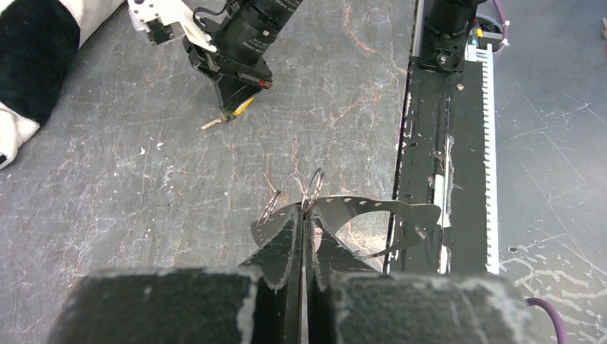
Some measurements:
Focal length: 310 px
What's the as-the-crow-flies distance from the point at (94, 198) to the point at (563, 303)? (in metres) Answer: 0.576 m
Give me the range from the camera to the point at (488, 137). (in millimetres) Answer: 434 mm
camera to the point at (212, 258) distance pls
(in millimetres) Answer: 368 mm
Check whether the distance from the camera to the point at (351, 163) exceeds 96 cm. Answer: no
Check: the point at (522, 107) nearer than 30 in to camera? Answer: yes
